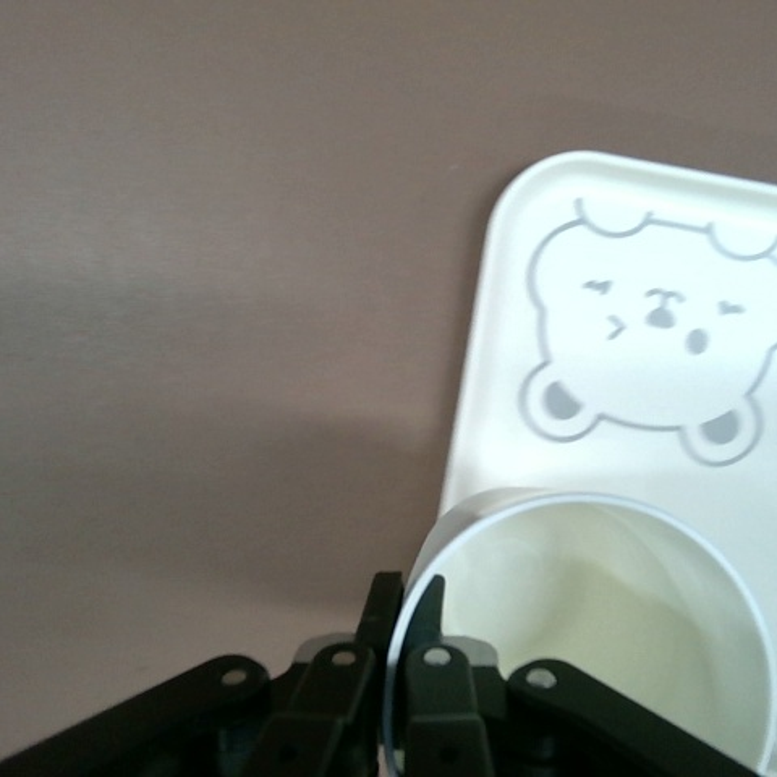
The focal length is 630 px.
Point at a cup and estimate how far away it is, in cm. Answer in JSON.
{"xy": [593, 581], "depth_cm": 19.7}
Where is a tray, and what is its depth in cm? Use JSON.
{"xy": [726, 352], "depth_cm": 23.5}
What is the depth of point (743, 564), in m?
0.24
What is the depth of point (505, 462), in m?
0.24
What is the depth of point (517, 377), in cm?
23.5
